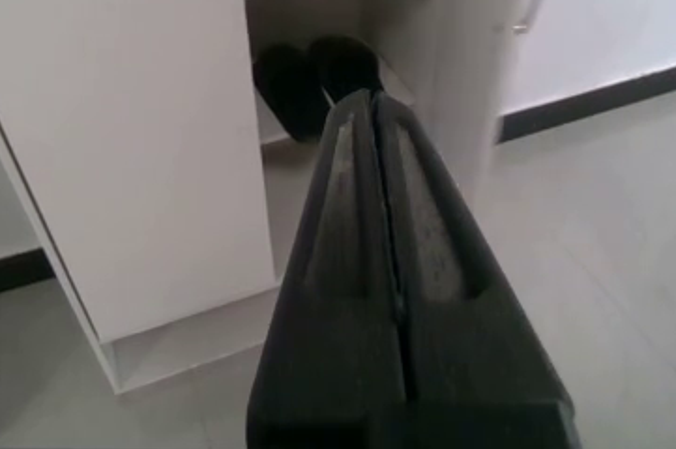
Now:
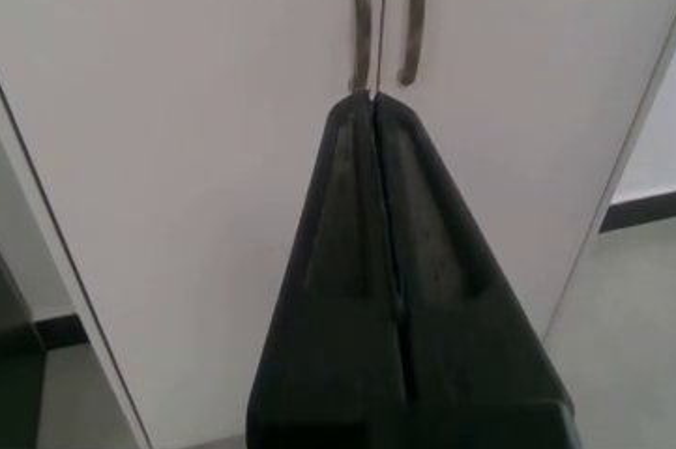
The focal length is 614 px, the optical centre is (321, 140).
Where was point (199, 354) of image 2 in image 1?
[130, 225]
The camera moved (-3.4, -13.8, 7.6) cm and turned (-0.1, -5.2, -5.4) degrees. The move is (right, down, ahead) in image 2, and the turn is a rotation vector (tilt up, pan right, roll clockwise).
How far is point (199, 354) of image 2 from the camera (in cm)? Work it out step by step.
Same point in image 1: (130, 225)
Lens distortion: small
With the camera's turn undone = (130, 225) rotated by (0.1, 5.2, 5.4) degrees = (183, 207)
Disparity in y = 207 - 354 = -147 px
Pixels from centre = 207 - 140 = 67 px
Depth = (focal length * move down - pixels from centre * move ahead) / disparity = (614 * (-13.8) - 67 * 7.6) / (-147) = (-8473.2 - 509.2) / (-147) = -8982.4 / (-147) = 61.1 cm
